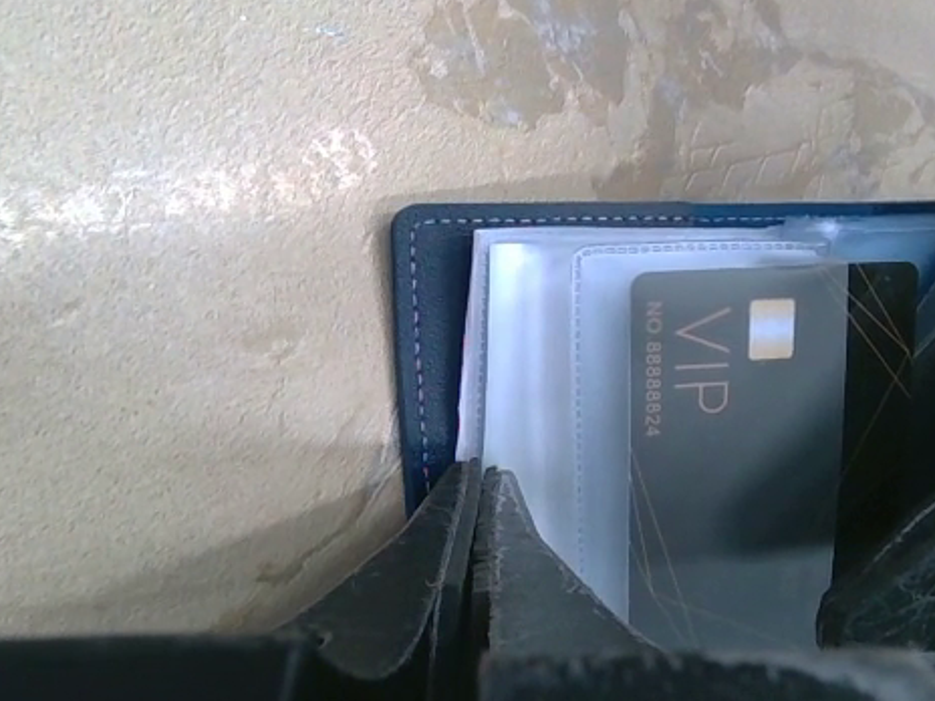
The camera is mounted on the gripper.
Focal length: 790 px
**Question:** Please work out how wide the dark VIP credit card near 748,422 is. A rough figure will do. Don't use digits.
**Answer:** five centimetres

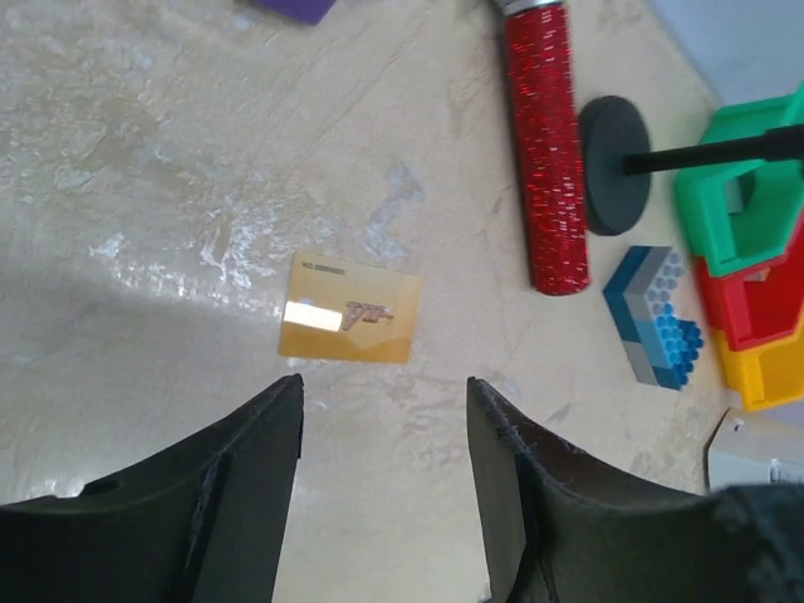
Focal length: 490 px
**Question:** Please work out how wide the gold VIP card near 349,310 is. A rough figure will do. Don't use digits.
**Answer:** five centimetres

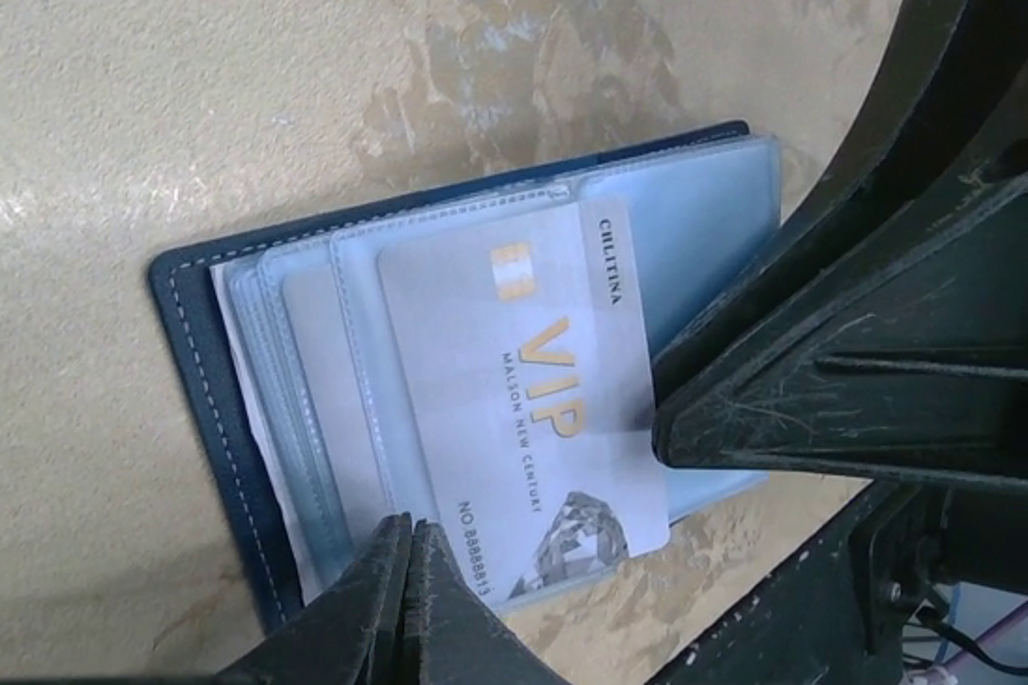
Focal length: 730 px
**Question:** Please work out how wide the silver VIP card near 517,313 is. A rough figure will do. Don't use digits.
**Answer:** five centimetres

